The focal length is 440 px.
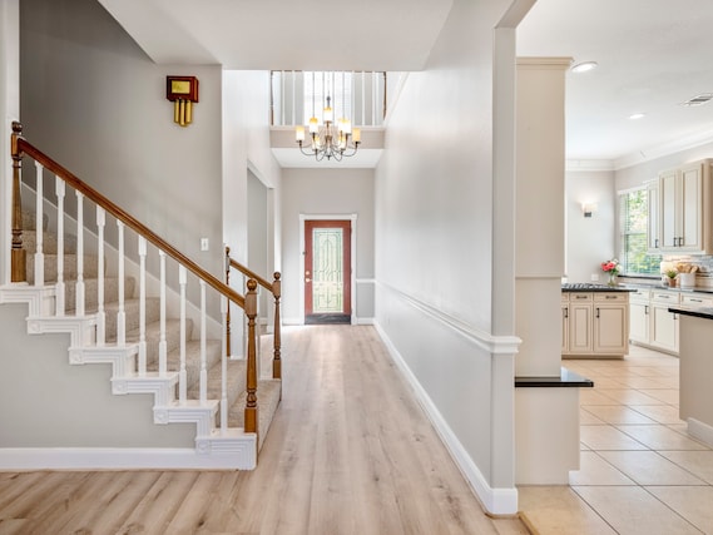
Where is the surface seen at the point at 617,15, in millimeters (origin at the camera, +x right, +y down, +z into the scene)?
(1868, -1810, 3217)

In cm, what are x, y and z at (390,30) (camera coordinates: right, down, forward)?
(24, -172, 318)

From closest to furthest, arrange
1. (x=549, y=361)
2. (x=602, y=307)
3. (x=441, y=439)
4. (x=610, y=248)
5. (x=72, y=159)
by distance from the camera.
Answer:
(x=549, y=361)
(x=441, y=439)
(x=72, y=159)
(x=602, y=307)
(x=610, y=248)

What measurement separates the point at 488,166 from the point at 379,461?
1.91 metres

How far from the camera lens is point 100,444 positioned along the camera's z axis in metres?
2.66

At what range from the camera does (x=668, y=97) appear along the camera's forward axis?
488 cm

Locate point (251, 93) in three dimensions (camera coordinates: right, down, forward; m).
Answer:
(-1.29, -2.13, 5.30)

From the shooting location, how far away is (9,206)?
2.64 metres

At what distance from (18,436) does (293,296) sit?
5.90 meters

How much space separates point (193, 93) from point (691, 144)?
6.64 meters

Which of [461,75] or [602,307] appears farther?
[602,307]

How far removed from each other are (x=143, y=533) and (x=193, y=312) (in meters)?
2.02

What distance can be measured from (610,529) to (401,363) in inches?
121

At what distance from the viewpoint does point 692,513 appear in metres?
2.29

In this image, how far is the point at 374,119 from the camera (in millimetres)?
7936

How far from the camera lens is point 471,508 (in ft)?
7.53

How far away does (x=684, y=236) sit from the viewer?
20.1ft

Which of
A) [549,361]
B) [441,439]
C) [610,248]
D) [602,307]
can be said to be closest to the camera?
[549,361]

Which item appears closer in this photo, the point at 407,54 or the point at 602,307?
the point at 407,54

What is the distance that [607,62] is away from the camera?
401 centimetres

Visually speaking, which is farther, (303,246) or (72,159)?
(303,246)

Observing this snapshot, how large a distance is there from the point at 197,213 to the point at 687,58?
448cm

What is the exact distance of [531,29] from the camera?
345 cm
